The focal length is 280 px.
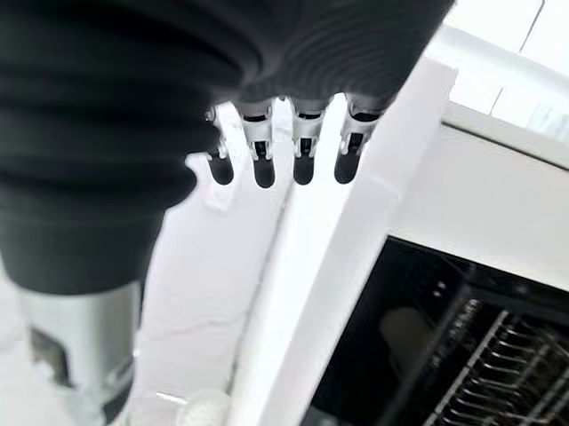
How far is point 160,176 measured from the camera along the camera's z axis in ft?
0.202

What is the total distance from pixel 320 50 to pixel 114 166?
0.057 m

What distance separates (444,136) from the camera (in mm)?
214

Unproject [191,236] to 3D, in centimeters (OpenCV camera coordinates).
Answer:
(-16.3, 2.1, 57.6)

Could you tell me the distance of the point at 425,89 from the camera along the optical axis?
19.3 centimetres

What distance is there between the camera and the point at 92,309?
6.2cm

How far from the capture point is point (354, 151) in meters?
0.135

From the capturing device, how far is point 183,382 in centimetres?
73.8

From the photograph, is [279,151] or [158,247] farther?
[158,247]

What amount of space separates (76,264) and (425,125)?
0.222 metres

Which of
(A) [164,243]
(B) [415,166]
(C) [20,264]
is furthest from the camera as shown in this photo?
(A) [164,243]

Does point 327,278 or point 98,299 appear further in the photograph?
point 327,278

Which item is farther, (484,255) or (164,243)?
(164,243)

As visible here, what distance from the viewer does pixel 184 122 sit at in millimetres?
61

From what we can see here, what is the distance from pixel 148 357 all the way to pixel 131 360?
756 mm

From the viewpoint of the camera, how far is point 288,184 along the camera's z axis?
1.695ft

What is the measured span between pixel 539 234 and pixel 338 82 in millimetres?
258

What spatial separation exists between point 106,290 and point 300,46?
0.241ft

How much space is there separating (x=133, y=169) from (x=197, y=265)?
57.2 centimetres

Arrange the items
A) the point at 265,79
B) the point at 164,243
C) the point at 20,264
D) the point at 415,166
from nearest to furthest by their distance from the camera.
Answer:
the point at 20,264, the point at 265,79, the point at 415,166, the point at 164,243

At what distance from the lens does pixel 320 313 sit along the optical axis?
0.780ft

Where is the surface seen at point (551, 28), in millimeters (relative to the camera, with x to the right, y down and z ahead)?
(686, -485, 662)

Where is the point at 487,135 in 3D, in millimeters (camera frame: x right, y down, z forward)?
(170, -72, 221)
